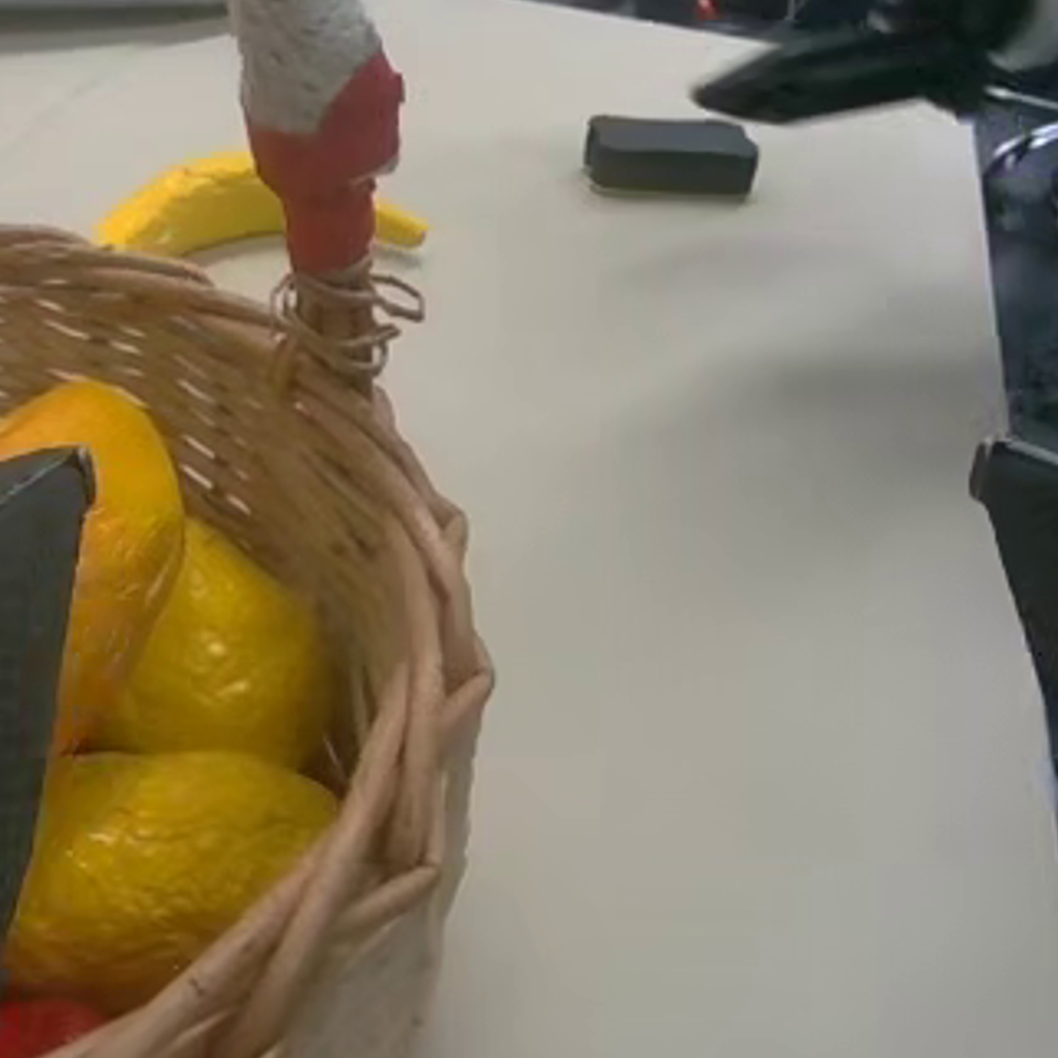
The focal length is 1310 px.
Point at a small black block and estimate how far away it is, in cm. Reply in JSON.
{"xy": [670, 153], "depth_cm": 51.9}
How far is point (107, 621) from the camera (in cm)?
20.7
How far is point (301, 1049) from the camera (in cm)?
14.3
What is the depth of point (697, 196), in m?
0.55
